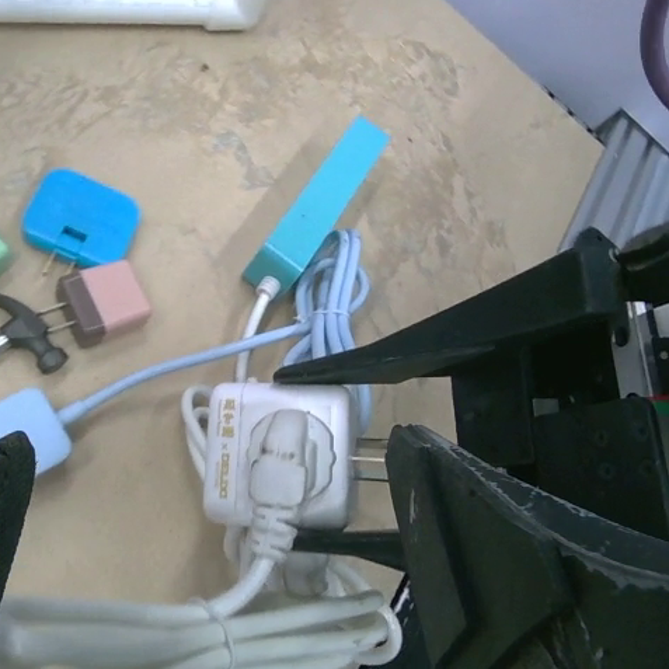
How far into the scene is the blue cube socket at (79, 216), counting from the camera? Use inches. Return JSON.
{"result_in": 14.8}
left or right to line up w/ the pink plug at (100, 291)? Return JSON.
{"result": "left"}
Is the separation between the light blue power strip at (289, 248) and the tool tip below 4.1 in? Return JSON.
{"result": false}
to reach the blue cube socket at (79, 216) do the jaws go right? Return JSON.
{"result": false}
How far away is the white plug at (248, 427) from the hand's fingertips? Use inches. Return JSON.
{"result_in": 3.4}
